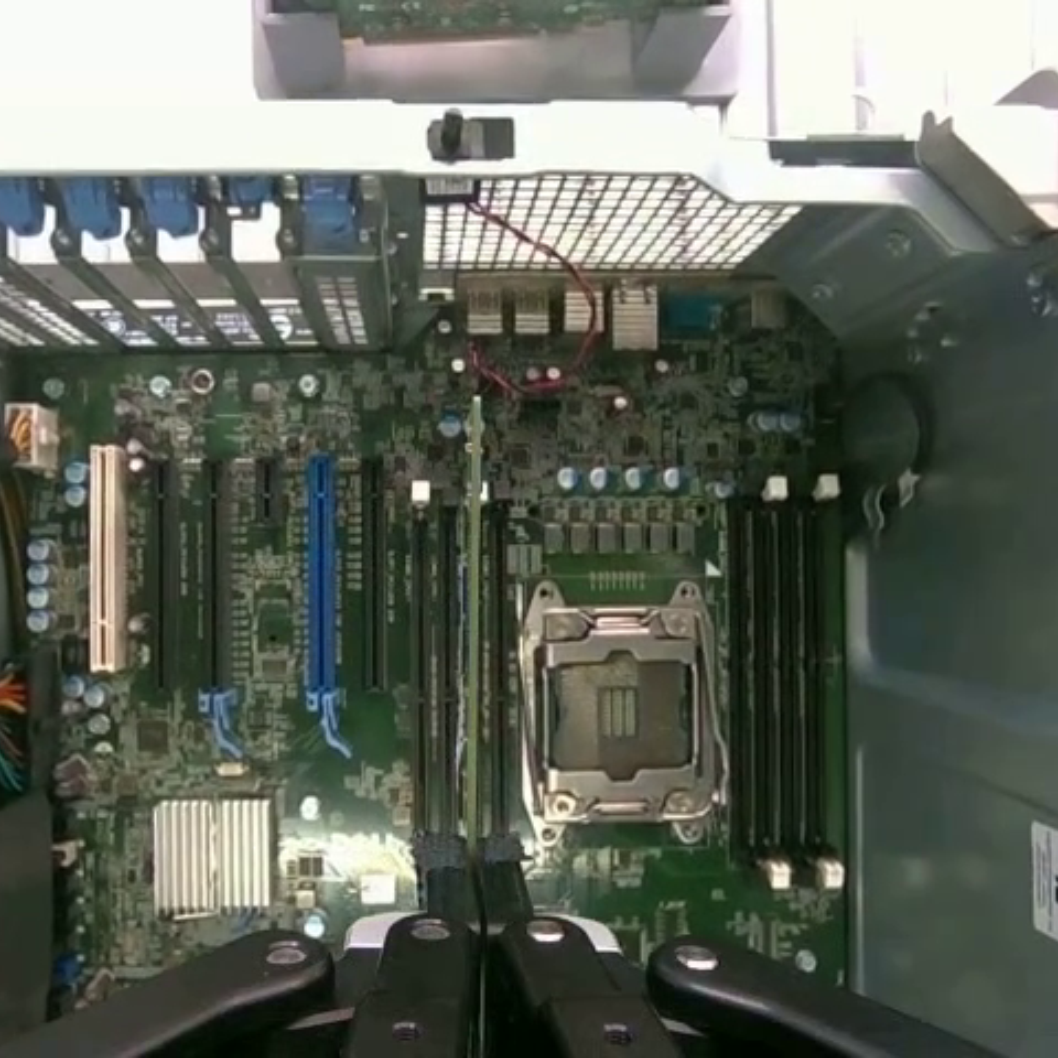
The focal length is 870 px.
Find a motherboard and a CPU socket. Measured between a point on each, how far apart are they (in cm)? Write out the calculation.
Motherboard: pixel (371, 600), depth ≈ 34.0 cm
CPU socket: pixel (620, 732), depth ≈ 34.1 cm
Gap in the image plane ≈ 11.1 cm
Depth gap = 34.1 − 34.0 = 0.1 cm
Total distance = √(gap in the image plane² + depth gap²) = √(11.1² + 0.1²) = 11.1 cm
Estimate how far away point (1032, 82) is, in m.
0.210
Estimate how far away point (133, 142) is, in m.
0.192
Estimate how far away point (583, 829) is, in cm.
34.2
